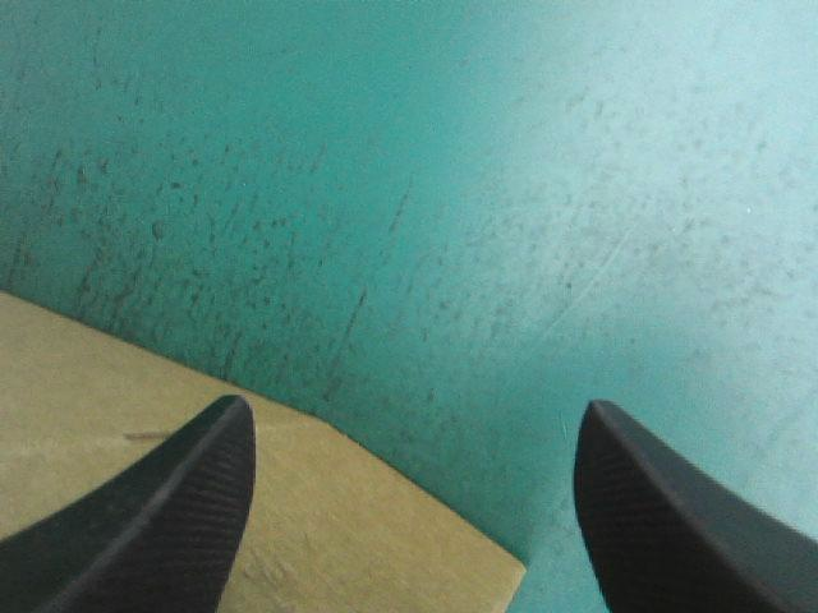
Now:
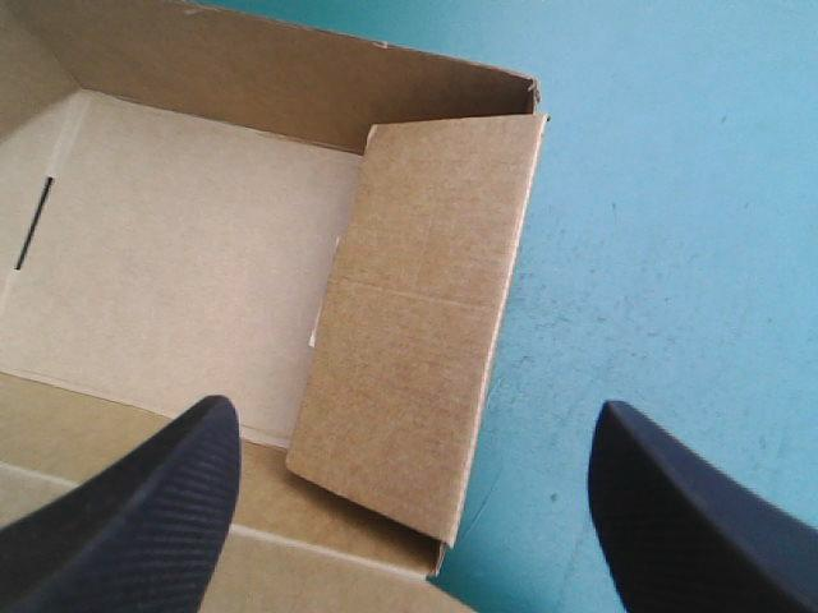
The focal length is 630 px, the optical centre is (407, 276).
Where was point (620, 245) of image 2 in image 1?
out of view
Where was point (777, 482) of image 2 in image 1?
out of view
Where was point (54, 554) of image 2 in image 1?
on the gripper
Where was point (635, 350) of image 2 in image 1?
out of view
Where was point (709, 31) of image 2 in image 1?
out of view
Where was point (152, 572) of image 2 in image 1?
on the gripper
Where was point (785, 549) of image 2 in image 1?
on the gripper
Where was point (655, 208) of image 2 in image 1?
out of view
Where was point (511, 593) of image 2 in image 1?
out of view
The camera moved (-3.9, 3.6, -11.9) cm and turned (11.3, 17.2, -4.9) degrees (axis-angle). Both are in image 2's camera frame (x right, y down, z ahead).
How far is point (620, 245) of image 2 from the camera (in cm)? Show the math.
In image 1: out of view, so can't triangulate
Estimated depth ≈ 36.9 cm
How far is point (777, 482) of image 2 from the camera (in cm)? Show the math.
In image 1: out of view, so can't triangulate
Estimated depth ≈ 33.7 cm
